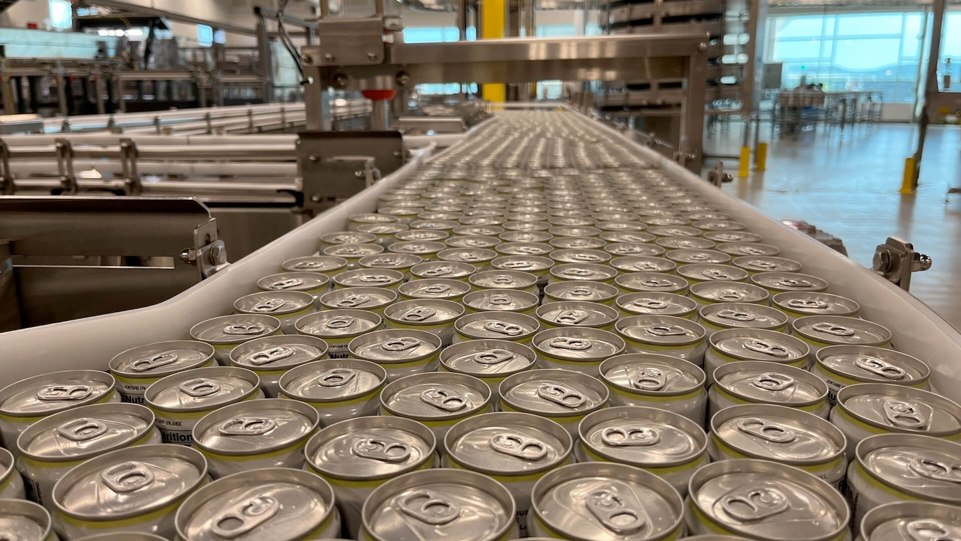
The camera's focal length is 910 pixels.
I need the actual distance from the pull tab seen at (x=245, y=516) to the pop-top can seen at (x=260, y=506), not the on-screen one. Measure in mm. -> Just about 6 millimeters.
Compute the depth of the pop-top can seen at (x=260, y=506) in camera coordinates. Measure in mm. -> It's 307 millimeters away.
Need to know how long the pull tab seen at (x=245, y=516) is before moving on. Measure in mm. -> It measures roughly 24 millimeters.
